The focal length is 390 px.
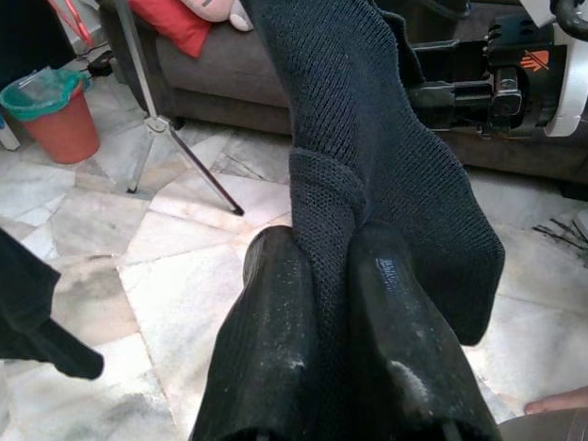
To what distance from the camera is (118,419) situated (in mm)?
838

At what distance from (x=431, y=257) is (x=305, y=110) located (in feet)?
0.209

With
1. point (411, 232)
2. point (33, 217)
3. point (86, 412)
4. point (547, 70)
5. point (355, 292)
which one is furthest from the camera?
point (33, 217)

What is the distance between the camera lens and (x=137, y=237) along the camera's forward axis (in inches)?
46.02

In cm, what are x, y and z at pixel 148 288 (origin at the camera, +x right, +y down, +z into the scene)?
(-40.1, 18.8, 105.0)

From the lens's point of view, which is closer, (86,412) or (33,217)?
(86,412)

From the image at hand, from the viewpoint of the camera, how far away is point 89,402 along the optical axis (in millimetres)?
863

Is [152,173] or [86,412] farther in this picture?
[152,173]

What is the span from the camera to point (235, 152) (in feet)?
4.721

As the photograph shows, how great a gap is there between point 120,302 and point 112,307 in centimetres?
2.3

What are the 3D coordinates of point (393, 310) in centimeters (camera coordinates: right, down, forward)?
(1.6, 1.5, 6.2)

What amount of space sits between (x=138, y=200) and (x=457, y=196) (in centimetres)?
129.7

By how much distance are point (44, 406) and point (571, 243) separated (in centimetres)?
148.5

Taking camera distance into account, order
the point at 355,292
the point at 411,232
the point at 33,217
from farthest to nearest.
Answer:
the point at 33,217 → the point at 411,232 → the point at 355,292

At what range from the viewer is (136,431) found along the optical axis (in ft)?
2.693

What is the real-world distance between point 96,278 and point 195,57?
75.7 centimetres

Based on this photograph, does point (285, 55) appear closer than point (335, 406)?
No

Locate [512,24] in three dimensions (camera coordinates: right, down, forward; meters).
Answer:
(0.120, -0.107, 0.207)

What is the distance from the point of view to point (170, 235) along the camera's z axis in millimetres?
1174

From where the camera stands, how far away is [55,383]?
0.892 meters

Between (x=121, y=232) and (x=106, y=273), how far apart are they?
0.506 ft

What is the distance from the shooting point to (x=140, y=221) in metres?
1.213

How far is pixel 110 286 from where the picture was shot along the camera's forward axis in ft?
3.470
